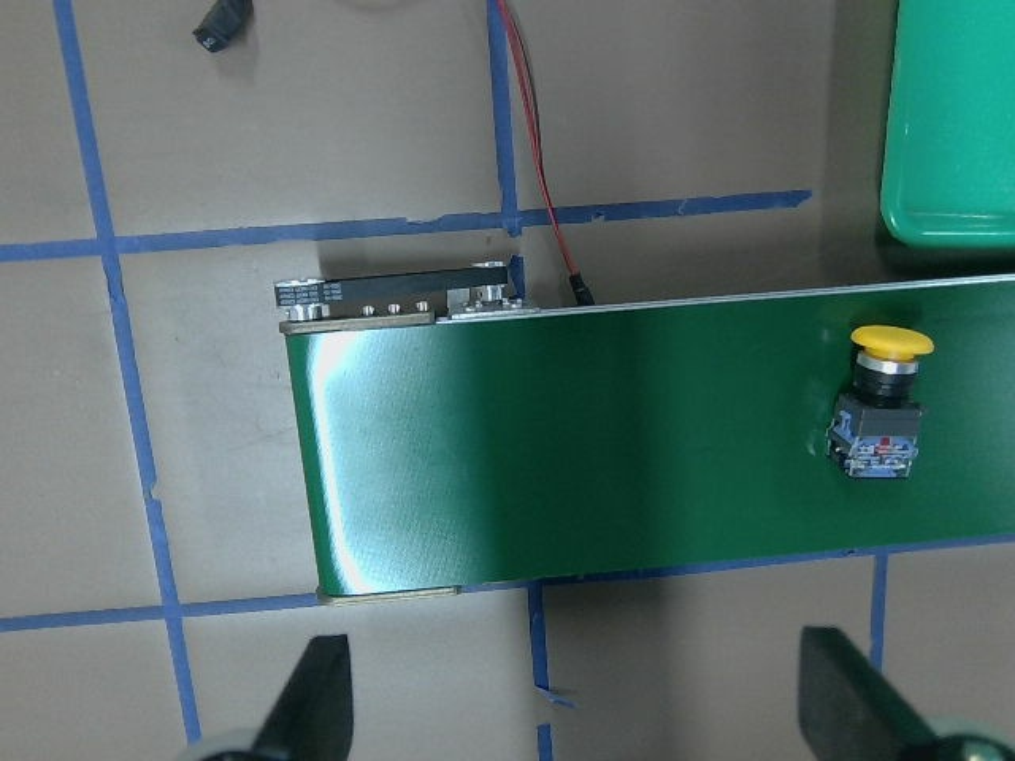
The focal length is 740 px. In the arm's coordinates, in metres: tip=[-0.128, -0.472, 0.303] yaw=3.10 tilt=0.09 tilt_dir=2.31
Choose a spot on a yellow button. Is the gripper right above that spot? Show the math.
Yellow button: at (896, 344)
Where the gripper would land: (509, 413)
Gap right in the image ~ 0.201 m
Gap up in the image ~ 0.033 m
Image right, in the arm's axes = (cos(yaw), sin(yaw)) = (cos(3.10), sin(3.10)) = (-0.999, 0.042)
Image up, in the arm's axes = (-sin(yaw), cos(yaw)) = (-0.042, -0.999)
Move = gap right * image right + gap up * image up = 0.201 * (-0.999, 0.042) + 0.033 * (-0.042, -0.999) = (-0.202, -0.025) m
Goal = tip + move = (-0.128, -0.472) + (-0.202, -0.025) = (-0.330, -0.497) m
Distance to move = sqrt((-0.202)**2 + (-0.025)**2) = 0.204 m
Lined up (within 0.02 m)? 0.204 >= 0.02, so no
